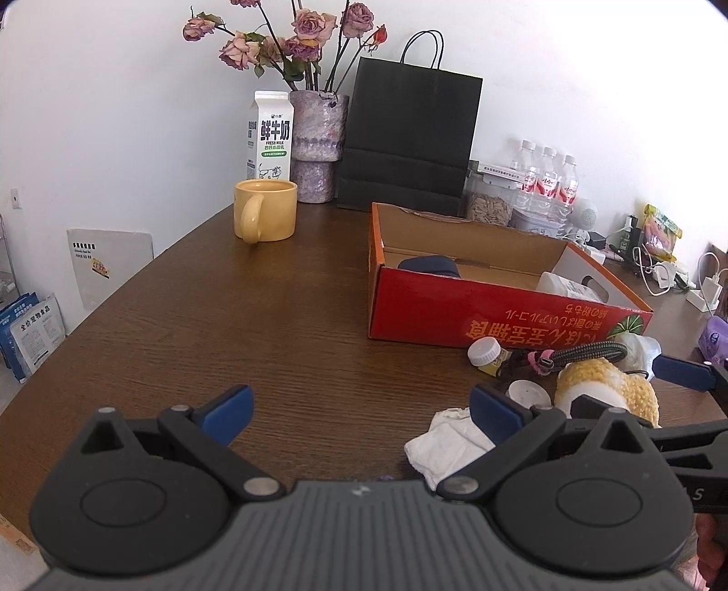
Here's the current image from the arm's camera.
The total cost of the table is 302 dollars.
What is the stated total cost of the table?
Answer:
302 dollars
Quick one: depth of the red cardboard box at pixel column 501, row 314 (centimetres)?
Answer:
27.8 centimeters
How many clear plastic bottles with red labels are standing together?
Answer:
Three bottles
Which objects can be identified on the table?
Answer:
The table holds a yellow mug, a milk carton, a vase of flowers, a black paper bag, an open red box and several bottles, among other items.
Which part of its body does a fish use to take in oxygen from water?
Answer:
A fish uses its gills to take in oxygen from water.
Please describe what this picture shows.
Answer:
The picture shows a black robotic gripper in front of a dark wooden table with assorted household items arranged against a white wall.
